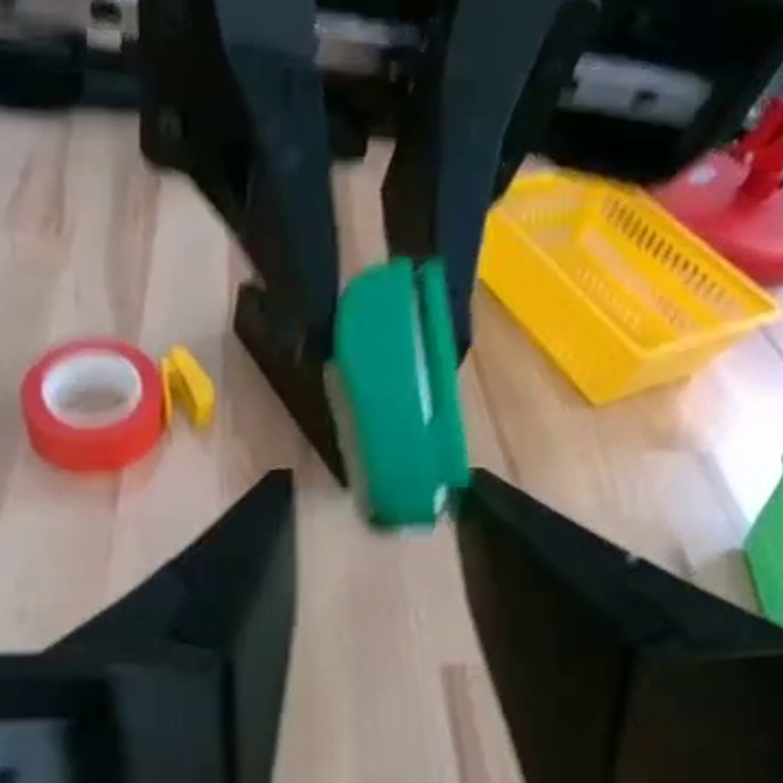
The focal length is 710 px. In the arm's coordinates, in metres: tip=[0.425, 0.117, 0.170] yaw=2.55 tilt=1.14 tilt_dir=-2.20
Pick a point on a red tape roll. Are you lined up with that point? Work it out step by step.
Red tape roll: pixel (90, 436)
Going straight down, the gripper lands at: (391, 511)
Error right in the picture ≈ -0.097 m
Error up in the picture ≈ 0.134 m
Picture right, in the arm's axes = (cos(yaw), sin(yaw)) = (cos(2.55), sin(2.55)) = (-0.830, 0.558)
Picture up, in the arm's axes = (-sin(yaw), cos(yaw)) = (-0.558, -0.830)
Move = error right × picture right + error up × picture up = -0.097 × (-0.830, 0.558) + 0.134 × (-0.558, -0.830) = (0.006, -0.165) m
New position = tip + move = (0.425, 0.117) + (0.006, -0.165) = (0.431, -0.048) m
Length of the move = √(0.006² + (-0.165)²) = 0.165 m
Lined up (within 0.02 m)? 0.165 ≥ 0.02, so no
